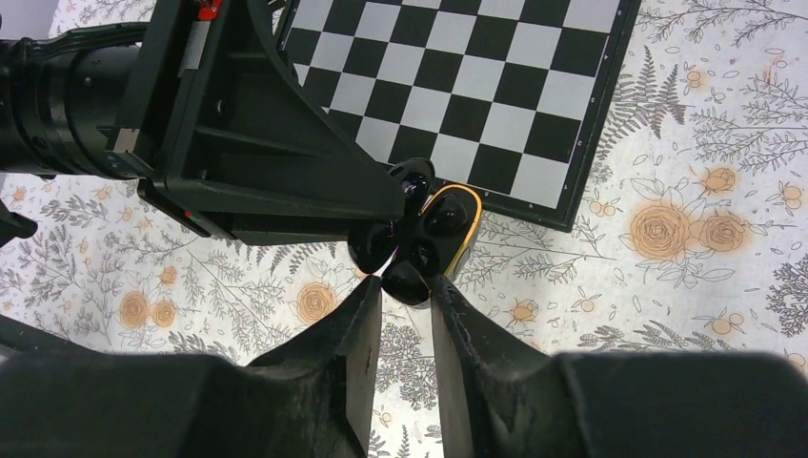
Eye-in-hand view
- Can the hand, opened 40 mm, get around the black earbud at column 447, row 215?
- Yes
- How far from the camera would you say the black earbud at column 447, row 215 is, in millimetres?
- Roughly 166 mm from the viewpoint.
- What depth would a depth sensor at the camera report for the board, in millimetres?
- 343 mm or so.
